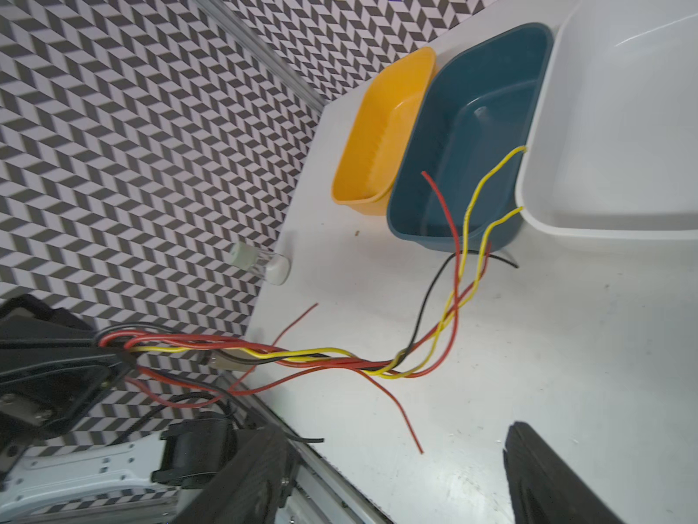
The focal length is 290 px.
| farther item, the spot at pixel column 417, row 53 vs the spot at pixel column 660, row 33 | The spot at pixel column 417, row 53. |
| the spot at pixel column 592, row 252 camera depth | 24.7 cm. |
| lens-to-spot at pixel column 690, row 105 distance | 22.2 cm. |
| less depth (the spot at pixel column 645, row 274 vs the spot at pixel column 527, row 240) | The spot at pixel column 645, row 274. |
| estimated 3D distance, the spot at pixel column 417, row 53 to the spot at pixel column 645, row 274 | 47.0 cm. |
| the spot at pixel column 542, row 257 range from camera | 28.1 cm. |
| distance the spot at pixel column 592, row 252 to the spot at pixel column 660, row 33 | 20.9 cm. |
